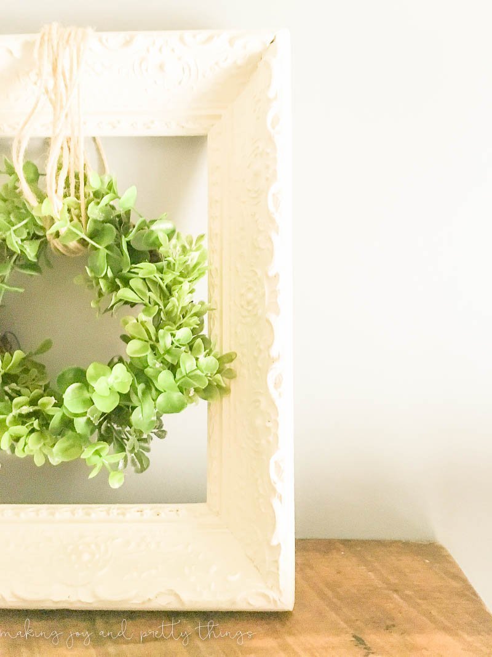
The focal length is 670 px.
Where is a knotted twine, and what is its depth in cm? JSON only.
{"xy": [65, 124], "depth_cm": 45.1}
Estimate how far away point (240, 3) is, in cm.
50.1
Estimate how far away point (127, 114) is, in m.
0.477
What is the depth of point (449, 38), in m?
0.505
